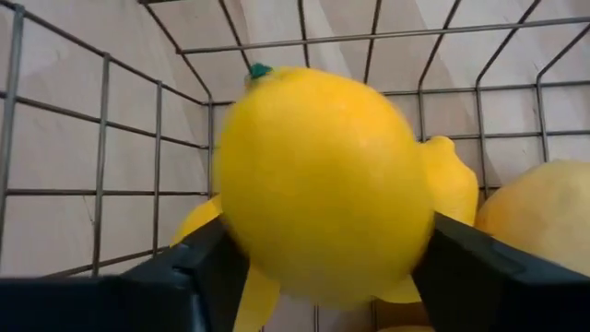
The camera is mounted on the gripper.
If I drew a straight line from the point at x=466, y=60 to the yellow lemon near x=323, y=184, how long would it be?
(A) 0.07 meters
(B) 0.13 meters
B
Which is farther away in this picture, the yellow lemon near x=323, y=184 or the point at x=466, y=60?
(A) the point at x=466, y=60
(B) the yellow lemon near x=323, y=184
A
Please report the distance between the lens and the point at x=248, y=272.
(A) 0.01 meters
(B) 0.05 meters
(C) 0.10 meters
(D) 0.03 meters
C
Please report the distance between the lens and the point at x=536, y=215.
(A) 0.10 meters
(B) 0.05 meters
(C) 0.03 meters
A
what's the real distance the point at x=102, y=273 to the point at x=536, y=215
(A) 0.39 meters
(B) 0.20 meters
B
